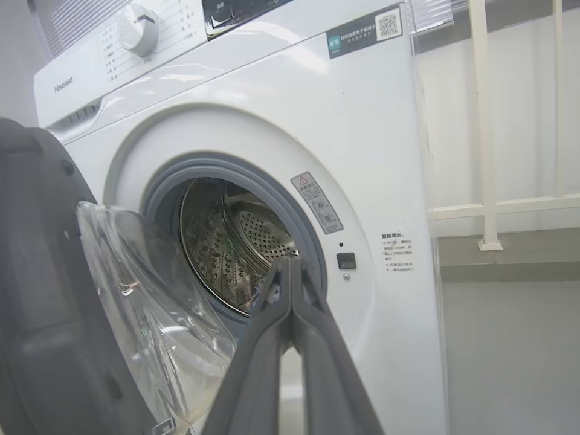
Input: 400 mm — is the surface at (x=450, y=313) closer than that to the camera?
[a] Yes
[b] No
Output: [b]
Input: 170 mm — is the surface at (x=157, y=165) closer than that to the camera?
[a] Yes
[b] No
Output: [b]
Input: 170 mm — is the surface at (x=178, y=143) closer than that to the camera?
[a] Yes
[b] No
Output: [b]
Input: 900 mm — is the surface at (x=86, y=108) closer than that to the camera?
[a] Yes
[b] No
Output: [a]
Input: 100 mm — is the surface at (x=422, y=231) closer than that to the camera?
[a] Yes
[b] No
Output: [b]
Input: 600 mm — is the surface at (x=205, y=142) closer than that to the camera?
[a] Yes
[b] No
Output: [a]
